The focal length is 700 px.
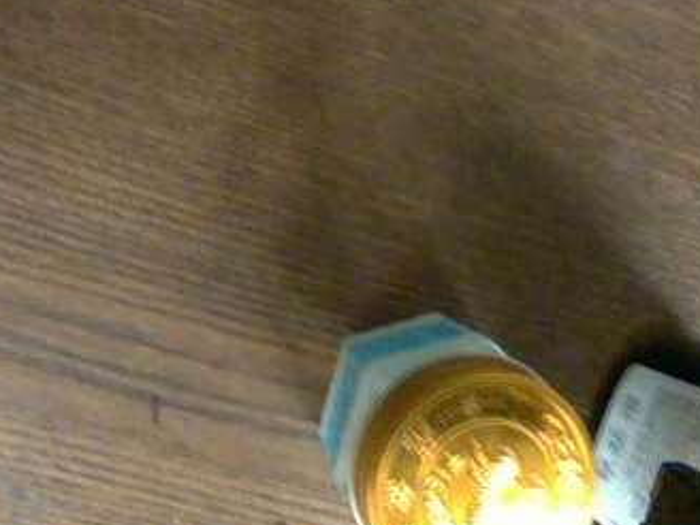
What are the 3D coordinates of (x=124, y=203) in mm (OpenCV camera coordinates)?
(-50, -13, 152)

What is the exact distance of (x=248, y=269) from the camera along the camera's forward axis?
6.15 inches

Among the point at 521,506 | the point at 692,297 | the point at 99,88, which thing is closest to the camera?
the point at 521,506

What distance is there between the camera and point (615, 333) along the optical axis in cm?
16.8

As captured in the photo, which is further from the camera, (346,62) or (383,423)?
(346,62)

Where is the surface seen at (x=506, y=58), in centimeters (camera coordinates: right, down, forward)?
(3.6, -4.7, 16.2)

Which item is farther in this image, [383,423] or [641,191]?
[641,191]

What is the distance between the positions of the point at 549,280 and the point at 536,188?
22 mm

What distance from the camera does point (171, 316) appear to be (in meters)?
0.15

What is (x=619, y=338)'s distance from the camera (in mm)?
169

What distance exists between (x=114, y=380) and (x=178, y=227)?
3.7 centimetres

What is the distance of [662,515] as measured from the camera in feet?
0.31

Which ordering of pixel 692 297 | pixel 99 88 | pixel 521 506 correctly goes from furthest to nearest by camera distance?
pixel 692 297, pixel 99 88, pixel 521 506

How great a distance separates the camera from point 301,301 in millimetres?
158

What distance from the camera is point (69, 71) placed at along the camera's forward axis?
149 mm

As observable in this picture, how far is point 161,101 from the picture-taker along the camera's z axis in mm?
152

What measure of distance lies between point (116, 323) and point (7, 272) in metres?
0.03

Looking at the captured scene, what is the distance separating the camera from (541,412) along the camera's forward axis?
0.11 metres

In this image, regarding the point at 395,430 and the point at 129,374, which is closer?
the point at 395,430

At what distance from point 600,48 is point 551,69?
0.01 m

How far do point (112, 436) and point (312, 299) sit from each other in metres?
0.06

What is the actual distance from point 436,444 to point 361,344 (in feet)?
0.17

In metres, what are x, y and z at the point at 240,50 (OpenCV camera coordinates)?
(-0.025, -0.047, 0.153)
